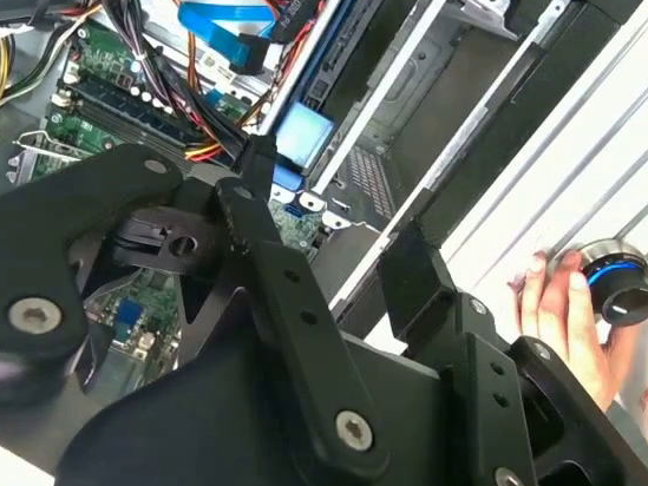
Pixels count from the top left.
[request] What's the range from the camera to point (159, 124) (metres)? Round it. Digits only.
[reply] 0.34
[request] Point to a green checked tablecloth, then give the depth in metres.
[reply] No green checked tablecloth in view.
[request] How far is point (373, 428) located from point (466, 332) (metres)? Round it. Digits only.
[reply] 0.04
[request] I want to know how far the round knob is from the camera. I need it in metres. Round it. Digits only.
[reply] 0.41
